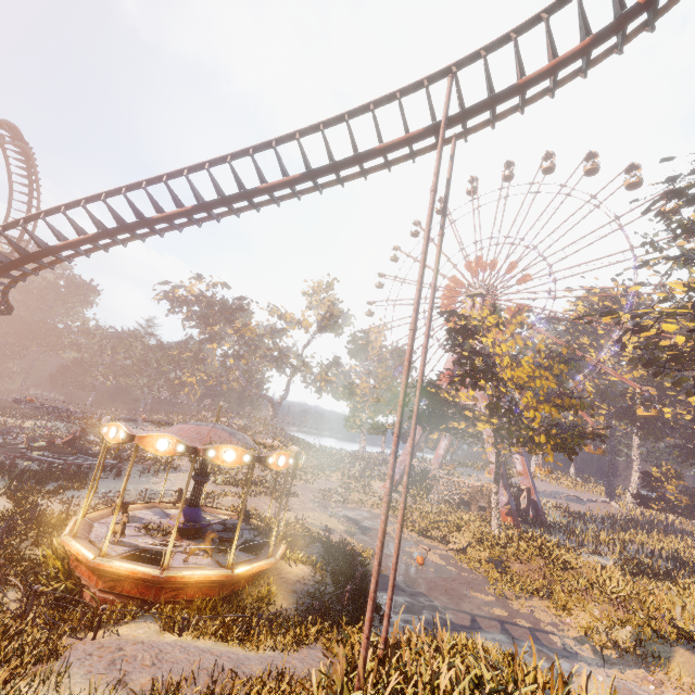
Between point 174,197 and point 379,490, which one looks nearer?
point 174,197

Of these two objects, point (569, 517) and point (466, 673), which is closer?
point (466, 673)

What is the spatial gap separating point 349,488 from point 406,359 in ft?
111

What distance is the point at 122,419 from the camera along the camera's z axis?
14531 millimetres

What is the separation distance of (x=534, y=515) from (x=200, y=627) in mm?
40544

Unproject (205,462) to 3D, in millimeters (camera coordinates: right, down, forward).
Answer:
(-5827, 4711, 14289)

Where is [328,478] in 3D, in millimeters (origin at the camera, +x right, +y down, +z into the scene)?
(-2270, 15627, 41500)

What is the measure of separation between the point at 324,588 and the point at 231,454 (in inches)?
245

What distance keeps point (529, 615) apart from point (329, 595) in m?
11.4

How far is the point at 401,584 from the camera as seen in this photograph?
17219mm

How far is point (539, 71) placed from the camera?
1011 cm

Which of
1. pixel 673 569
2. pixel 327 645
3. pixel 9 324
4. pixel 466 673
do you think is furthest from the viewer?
pixel 9 324

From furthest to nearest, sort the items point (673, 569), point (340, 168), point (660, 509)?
point (660, 509)
point (673, 569)
point (340, 168)

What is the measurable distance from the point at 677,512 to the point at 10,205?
7710 cm

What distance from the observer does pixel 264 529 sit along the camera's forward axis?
15844 millimetres

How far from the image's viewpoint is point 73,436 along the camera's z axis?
2930 centimetres

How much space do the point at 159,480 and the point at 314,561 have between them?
18305 millimetres

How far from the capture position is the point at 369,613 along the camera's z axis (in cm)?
712

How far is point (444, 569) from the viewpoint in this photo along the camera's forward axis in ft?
67.7

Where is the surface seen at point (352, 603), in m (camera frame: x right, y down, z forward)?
(0.18, 9.16, 12.45)

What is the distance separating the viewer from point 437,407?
95.0ft

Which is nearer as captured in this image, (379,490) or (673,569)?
(673,569)

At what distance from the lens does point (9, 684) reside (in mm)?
6027
